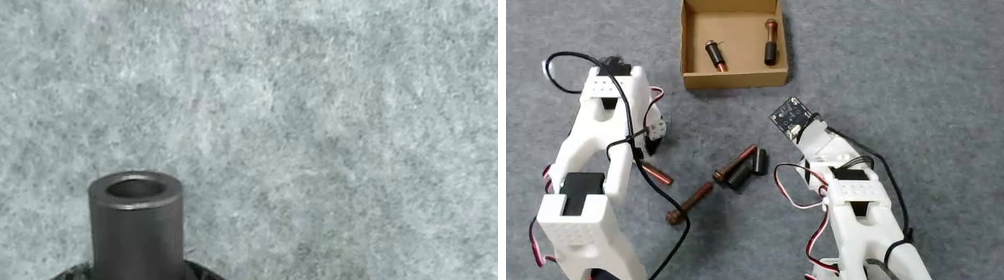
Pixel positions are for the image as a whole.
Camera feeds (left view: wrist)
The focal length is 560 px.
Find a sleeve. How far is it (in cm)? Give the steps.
Location: (138, 267)
Opposite edges: (93, 267), (184, 262)
Apparent span = sqrt((184 - 93)**2 + (267 - 262)**2) = 91 px
True span ~ 1.8 cm
Distance = focal length * true span / apparent span = 560 * 1.8 / 91 = 11.1 cm
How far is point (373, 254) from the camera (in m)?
0.16
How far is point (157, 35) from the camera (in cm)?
13.7
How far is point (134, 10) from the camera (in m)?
0.14
